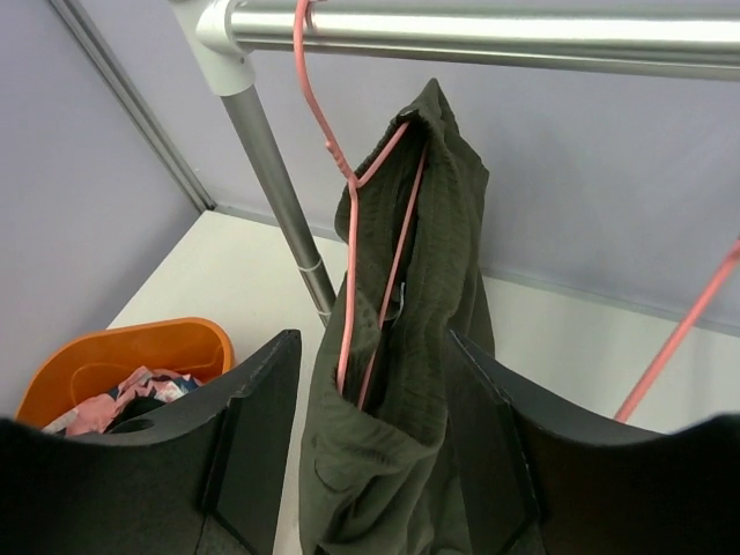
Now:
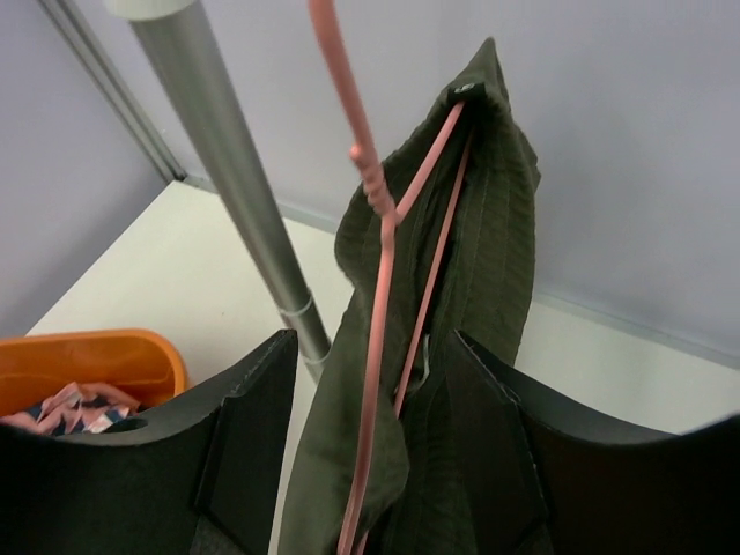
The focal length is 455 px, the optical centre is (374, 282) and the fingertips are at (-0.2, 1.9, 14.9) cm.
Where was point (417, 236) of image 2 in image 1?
[392, 214]
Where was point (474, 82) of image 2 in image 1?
[415, 108]
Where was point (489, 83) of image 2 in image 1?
[425, 108]
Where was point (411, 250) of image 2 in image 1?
[387, 223]
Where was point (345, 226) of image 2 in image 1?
[340, 209]
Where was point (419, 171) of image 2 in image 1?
[375, 162]
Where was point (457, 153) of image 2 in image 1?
[414, 157]
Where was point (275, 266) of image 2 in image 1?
[295, 230]
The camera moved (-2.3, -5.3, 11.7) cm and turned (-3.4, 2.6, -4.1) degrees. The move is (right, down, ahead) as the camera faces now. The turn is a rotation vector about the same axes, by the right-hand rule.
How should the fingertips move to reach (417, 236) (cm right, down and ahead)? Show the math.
In image 1: (392, 214)
Lens distortion: small
Corrected for the turn = (392, 214) rotated by (3.4, -2.6, 4.1) degrees = (377, 187)
Parallax in y = 187 - 236 = -49 px
Pixels from centre = 187 - 282 = -95 px
Depth = (focal length * move down - pixels from centre * move ahead) / parallax = (455 * (-5.3) - (-95) * 11.7) / (-49) = (-2411.5 - (-1111.5)) / (-49) = -1300 / (-49) = 26.5 cm
Right of the camera = (x - centre x) * depth / focal length = (417 - 374) * 26.5 / 455 = 2.5 cm
Down from the camera = (y - centre y) * depth / focal length = (236 - 282) * 26.5 / 455 = -2.7 cm
Offset = (right, down, depth) - fingertips = (2.5, -2.7, 26.5) - (-0.2, 1.9, 14.9) = (2.7, -4.6, 11.6) cm
Would the fingertips close on that exact spot? no
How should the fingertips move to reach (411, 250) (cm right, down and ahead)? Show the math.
In image 1: (387, 223)
Lens distortion: small
Corrected for the turn = (387, 223) rotated by (3.4, -2.6, 4.1) degrees = (372, 196)
Parallax in y = 196 - 250 = -54 px
Pixels from centre = 196 - 282 = -86 px
Depth = (focal length * move down - pixels from centre * move ahead) / parallax = (455 * (-5.3) - (-86) * 11.7) / (-54) = (-2411.5 - (-1006.2)) / (-54) = -1405.3 / (-54) = 26.0 cm
Right of the camera = (x - centre x) * depth / focal length = (411 - 374) * 26.0 / 455 = 2.1 cm
Down from the camera = (y - centre y) * depth / focal length = (250 - 282) * 26.0 / 455 = -1.8 cm
Offset = (right, down, depth) - fingertips = (2.1, -1.8, 26.0) - (-0.2, 1.9, 14.9) = (2.3, -3.7, 11.1) cm
Would the fingertips close on that exact spot? no
